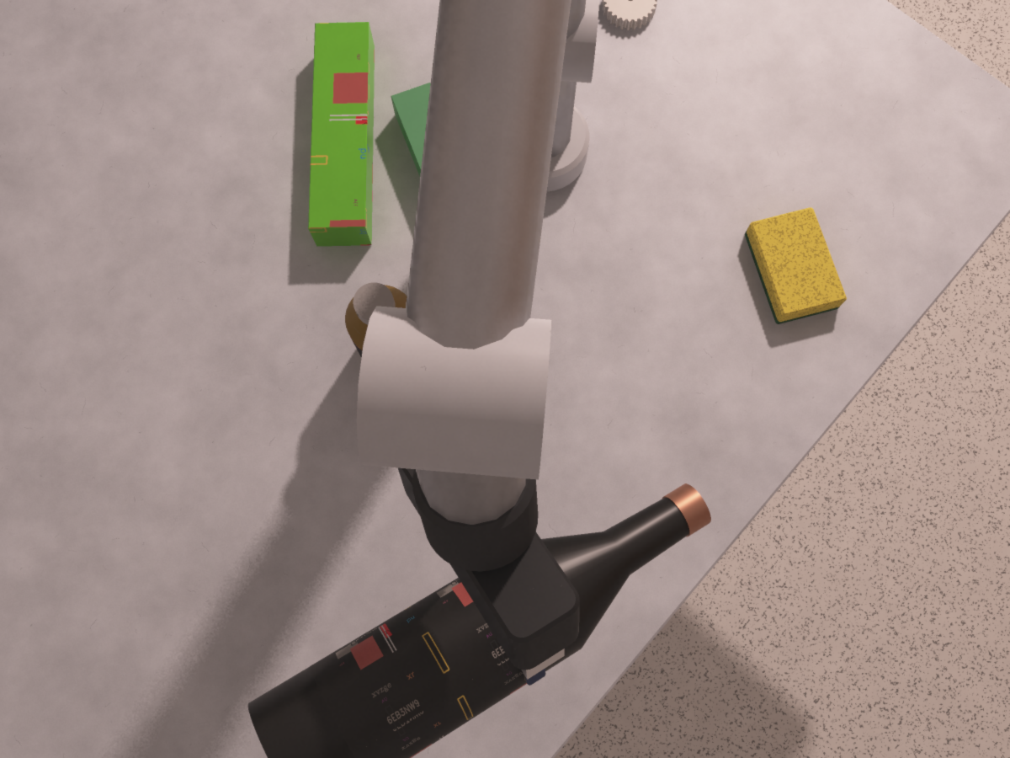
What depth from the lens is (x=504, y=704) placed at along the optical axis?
2.562ft

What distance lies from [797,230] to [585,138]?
0.657ft

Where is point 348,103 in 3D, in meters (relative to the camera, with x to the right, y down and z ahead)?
(-0.138, -0.243, 0.873)

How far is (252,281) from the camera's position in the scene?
0.874 m

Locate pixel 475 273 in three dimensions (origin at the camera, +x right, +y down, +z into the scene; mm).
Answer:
(-10, -37, 351)

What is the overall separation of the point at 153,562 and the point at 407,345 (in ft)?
1.793

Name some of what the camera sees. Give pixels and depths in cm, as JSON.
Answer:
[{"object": "box", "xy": [342, 135], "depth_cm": 86.5}, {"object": "sponge", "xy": [794, 265], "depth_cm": 84.8}]

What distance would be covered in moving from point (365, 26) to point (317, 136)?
115 mm

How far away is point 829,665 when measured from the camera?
149.2cm

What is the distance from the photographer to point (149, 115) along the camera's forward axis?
3.008 ft

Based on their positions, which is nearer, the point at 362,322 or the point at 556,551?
the point at 556,551

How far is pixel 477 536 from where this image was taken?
0.429 meters

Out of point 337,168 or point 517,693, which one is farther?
point 337,168

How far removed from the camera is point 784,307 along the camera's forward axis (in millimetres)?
838

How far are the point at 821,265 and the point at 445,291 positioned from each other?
1.896 feet

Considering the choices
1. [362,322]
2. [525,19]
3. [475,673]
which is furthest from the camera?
[362,322]

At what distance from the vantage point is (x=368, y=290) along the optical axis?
2.427ft

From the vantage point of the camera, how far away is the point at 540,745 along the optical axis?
773 mm
